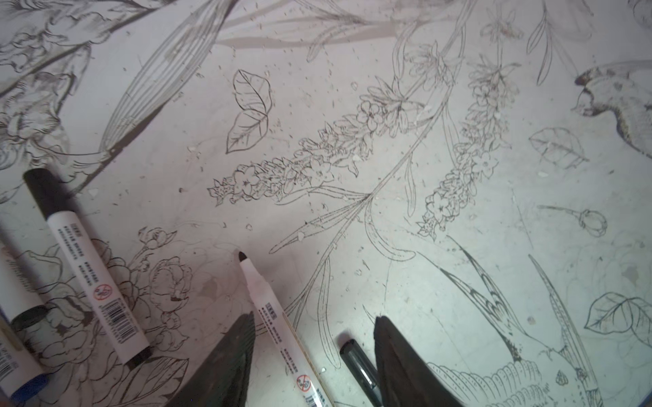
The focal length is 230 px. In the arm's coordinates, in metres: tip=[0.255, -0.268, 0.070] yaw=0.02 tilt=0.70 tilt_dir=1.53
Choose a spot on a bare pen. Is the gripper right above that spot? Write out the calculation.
Bare pen: at (279, 327)
Going straight down, the gripper lands at: (306, 301)
Error right in the image ≈ -0.017 m
Error up in the image ≈ -0.013 m
Image right, in the arm's axes = (cos(yaw), sin(yaw)) = (cos(0.02), sin(0.02)) = (1.000, 0.020)
Image up, in the arm's axes = (-sin(yaw), cos(yaw)) = (-0.020, 1.000)
Move = error right × image right + error up × image up = -0.017 × (1.000, 0.020) + (-0.013) × (-0.020, 1.000) = (-0.017, -0.013) m
New position = tip + move = (0.255, -0.268) + (-0.017, -0.013) = (0.238, -0.281) m
Distance to move = √((-0.017)² + (-0.013)²) = 0.021 m
Lined up (within 0.02 m)? 0.021 ≥ 0.02, so no
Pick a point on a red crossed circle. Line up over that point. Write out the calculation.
Red crossed circle: at (102, 292)
Going straight down, the gripper lands at: (306, 301)
Error right in the image ≈ -0.125 m
Error up in the image ≈ 0.008 m
Image right, in the arm's axes = (cos(yaw), sin(yaw)) = (cos(0.02), sin(0.02)) = (1.000, 0.020)
Image up, in the arm's axes = (-sin(yaw), cos(yaw)) = (-0.020, 1.000)
Move = error right × image right + error up × image up = -0.125 × (1.000, 0.020) + 0.008 × (-0.020, 1.000) = (-0.125, 0.005) m
New position = tip + move = (0.255, -0.268) + (-0.125, 0.005) = (0.130, -0.263) m
Distance to move = √((-0.125)² + 0.005²) = 0.125 m
Lined up already (within 0.02 m)? 0.125 ≥ 0.02, so no
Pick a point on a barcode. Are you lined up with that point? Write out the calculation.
Barcode: at (118, 318)
Going straight down, the gripper lands at: (306, 301)
Error right in the image ≈ -0.113 m
Error up in the image ≈ -0.006 m
Image right, in the arm's axes = (cos(yaw), sin(yaw)) = (cos(0.02), sin(0.02)) = (1.000, 0.020)
Image up, in the arm's axes = (-sin(yaw), cos(yaw)) = (-0.020, 1.000)
Move = error right × image right + error up × image up = -0.113 × (1.000, 0.020) + (-0.006) × (-0.020, 1.000) = (-0.113, -0.008) m
New position = tip + move = (0.255, -0.268) + (-0.113, -0.008) = (0.142, -0.276) m
Distance to move = √((-0.113)² + (-0.008)²) = 0.113 m
Lined up (within 0.02 m)? 0.113 ≥ 0.02, so no
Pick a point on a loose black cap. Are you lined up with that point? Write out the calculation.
Loose black cap: at (360, 367)
Going straight down, the gripper lands at: (306, 301)
Error right in the image ≈ 0.032 m
Error up in the image ≈ -0.034 m
Image right, in the arm's axes = (cos(yaw), sin(yaw)) = (cos(0.02), sin(0.02)) = (1.000, 0.020)
Image up, in the arm's axes = (-sin(yaw), cos(yaw)) = (-0.020, 1.000)
Move = error right × image right + error up × image up = 0.032 × (1.000, 0.020) + (-0.034) × (-0.020, 1.000) = (0.033, -0.033) m
New position = tip + move = (0.255, -0.268) + (0.033, -0.033) = (0.288, -0.301) m
Distance to move = √(0.033² + (-0.033)²) = 0.047 m
Lined up (within 0.02 m)? 0.047 ≥ 0.02, so no
